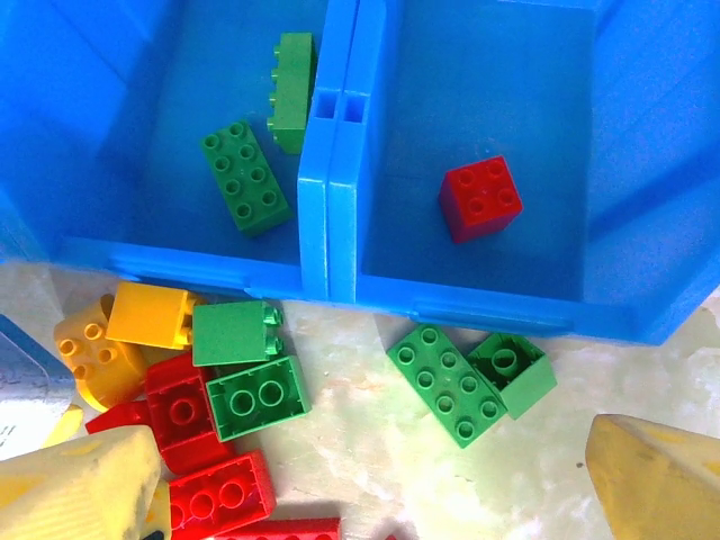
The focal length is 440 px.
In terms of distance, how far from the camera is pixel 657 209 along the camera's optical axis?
194 millimetres

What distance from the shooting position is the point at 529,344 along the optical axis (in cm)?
22.9

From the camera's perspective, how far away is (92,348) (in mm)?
242

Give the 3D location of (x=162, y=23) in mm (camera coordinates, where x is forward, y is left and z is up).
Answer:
(283, 131, 162)

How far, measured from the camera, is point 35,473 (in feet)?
0.234

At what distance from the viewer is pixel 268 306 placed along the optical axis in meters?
0.236

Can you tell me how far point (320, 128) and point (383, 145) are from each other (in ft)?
0.314

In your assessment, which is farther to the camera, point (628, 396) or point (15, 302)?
point (15, 302)

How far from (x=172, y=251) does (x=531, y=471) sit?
22.3cm

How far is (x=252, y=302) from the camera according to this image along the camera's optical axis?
0.233 m

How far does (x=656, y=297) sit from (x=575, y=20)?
20.6cm

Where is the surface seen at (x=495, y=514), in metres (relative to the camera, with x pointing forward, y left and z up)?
(0.236, -0.072, -0.132)

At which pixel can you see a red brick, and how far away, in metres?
[480,199], 0.225 metres

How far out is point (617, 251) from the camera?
0.223 meters

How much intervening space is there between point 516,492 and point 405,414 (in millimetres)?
73

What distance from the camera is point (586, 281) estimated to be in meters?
0.253

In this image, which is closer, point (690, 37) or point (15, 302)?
point (690, 37)

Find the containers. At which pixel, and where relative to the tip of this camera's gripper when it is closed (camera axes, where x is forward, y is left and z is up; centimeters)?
(329, 169), offset (6.6, 1.4, 7.3)

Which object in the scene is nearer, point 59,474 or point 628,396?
point 59,474
